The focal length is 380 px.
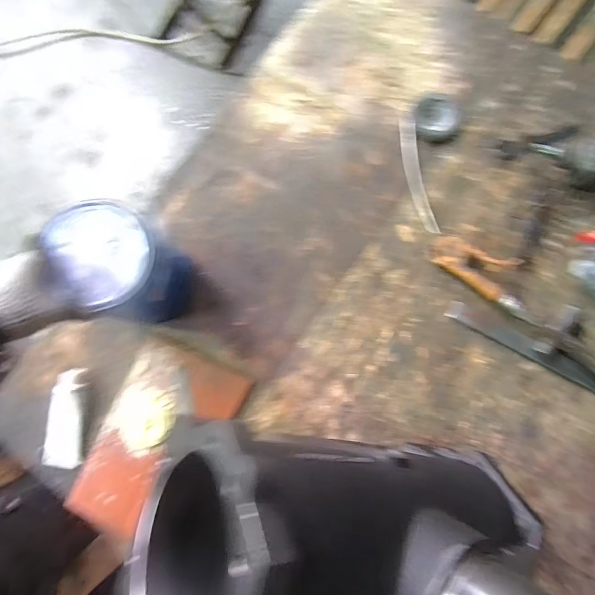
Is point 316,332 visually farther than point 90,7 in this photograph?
No

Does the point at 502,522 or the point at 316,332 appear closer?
the point at 502,522

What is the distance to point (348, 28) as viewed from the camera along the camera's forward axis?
0.711 m

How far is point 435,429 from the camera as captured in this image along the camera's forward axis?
584mm

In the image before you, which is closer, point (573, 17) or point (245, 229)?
point (245, 229)

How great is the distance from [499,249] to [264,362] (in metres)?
0.425

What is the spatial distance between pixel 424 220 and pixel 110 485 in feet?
2.182

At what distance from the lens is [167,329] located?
62.5cm

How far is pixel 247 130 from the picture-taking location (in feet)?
2.217

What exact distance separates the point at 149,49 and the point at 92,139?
35.3cm

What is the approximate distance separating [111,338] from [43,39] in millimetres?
1247

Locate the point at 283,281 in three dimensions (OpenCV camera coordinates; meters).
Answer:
(-0.023, -0.027, 0.637)

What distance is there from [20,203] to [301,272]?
1.115 meters

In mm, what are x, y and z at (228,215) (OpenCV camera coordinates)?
(-118, -140, 660)

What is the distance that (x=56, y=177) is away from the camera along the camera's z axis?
49.29 inches

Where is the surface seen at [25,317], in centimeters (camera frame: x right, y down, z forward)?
(-28.9, 2.2, 41.4)

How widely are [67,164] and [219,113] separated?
83.6cm

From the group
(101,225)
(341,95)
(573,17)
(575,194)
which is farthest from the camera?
(573,17)

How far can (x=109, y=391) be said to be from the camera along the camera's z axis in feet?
2.056

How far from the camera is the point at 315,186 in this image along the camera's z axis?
0.662 m

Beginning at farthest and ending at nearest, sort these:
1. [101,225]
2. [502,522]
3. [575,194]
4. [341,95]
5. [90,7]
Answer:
[90,7] → [341,95] → [575,194] → [101,225] → [502,522]

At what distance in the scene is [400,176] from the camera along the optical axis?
0.650 m

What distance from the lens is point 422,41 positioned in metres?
0.683
